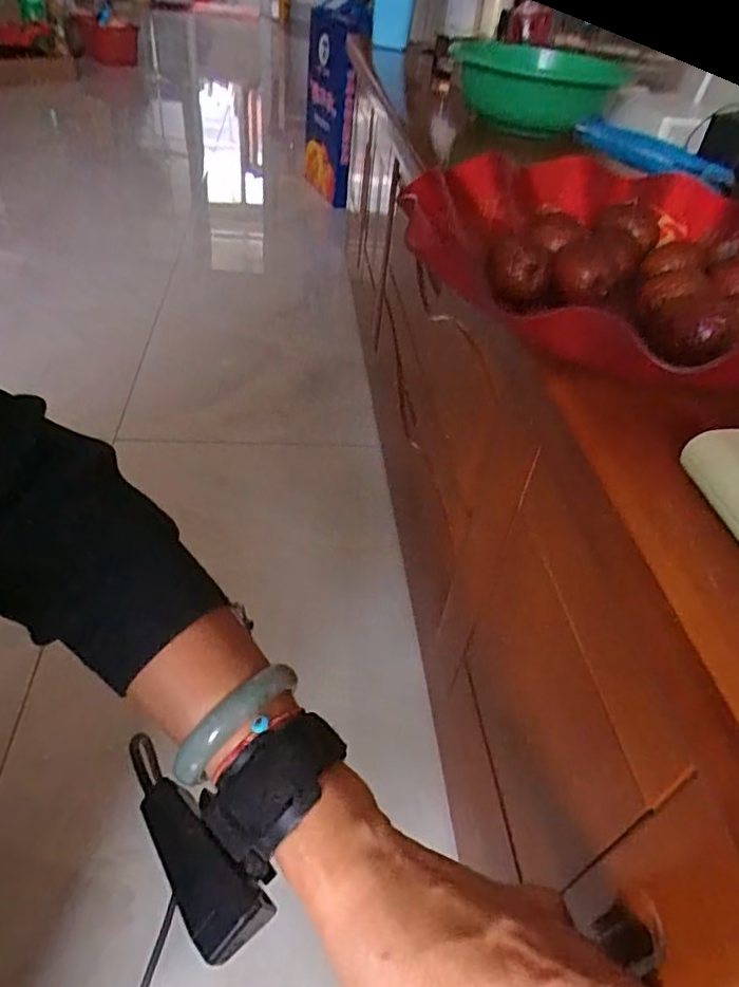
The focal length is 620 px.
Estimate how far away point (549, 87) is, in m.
0.699
